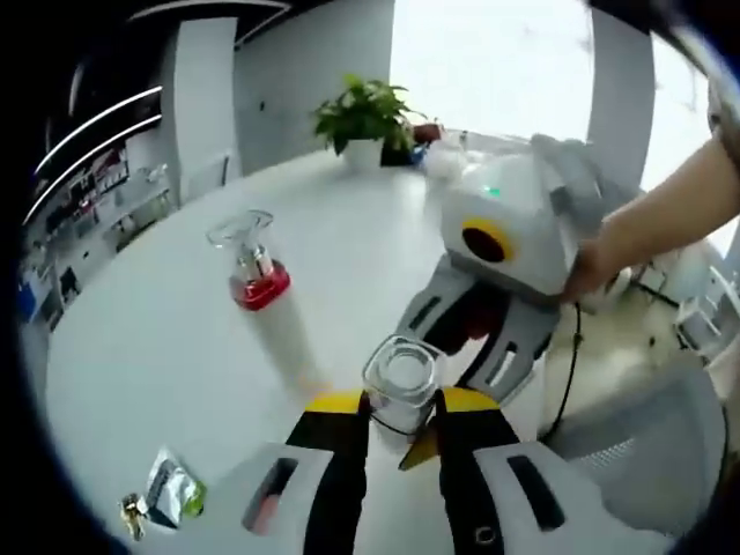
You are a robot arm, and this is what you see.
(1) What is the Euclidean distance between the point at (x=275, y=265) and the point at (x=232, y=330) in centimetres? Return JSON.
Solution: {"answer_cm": 19.5}
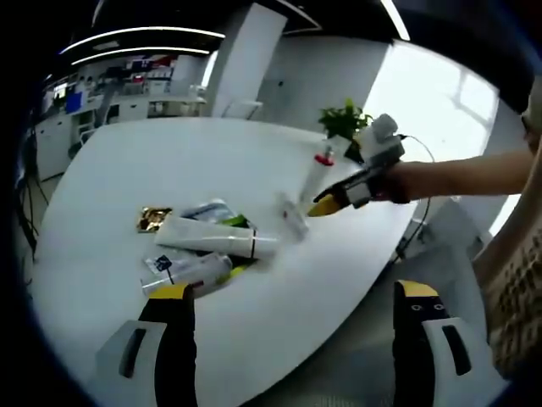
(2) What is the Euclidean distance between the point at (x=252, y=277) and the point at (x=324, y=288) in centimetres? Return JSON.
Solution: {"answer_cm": 11.5}
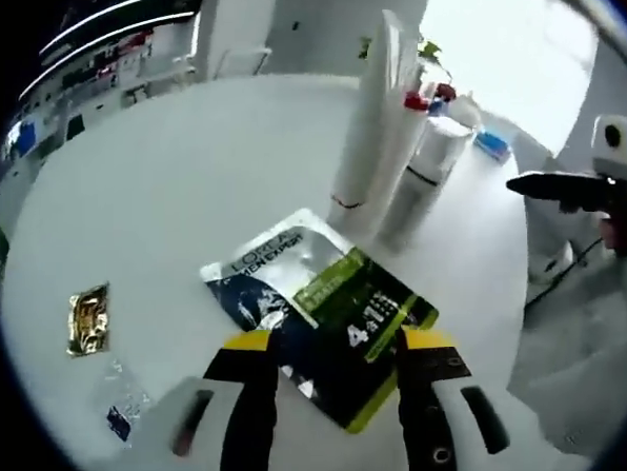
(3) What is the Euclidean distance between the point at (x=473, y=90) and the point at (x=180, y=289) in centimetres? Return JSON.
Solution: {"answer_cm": 243.8}
